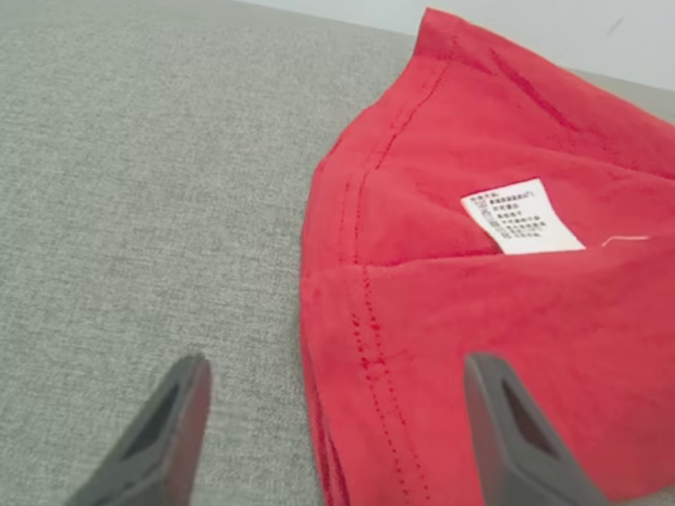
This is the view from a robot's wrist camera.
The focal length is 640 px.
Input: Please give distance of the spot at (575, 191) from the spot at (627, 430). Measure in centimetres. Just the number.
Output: 11.7
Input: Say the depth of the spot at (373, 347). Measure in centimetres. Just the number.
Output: 16.9
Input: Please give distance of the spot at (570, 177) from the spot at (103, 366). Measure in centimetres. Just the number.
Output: 19.0
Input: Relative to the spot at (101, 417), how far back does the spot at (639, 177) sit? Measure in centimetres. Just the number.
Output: 10.7
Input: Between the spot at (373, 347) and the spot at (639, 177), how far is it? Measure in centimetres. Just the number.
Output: 15.5
